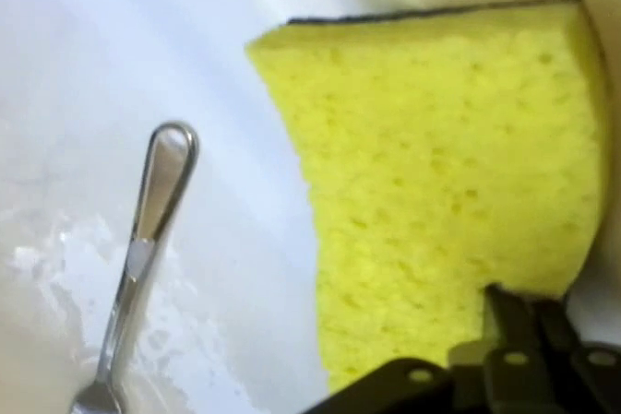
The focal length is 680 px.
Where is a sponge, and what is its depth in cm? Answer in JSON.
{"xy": [440, 104], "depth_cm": 14.3}
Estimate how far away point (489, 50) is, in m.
0.136
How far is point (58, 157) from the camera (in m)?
0.341
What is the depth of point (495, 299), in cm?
15.8
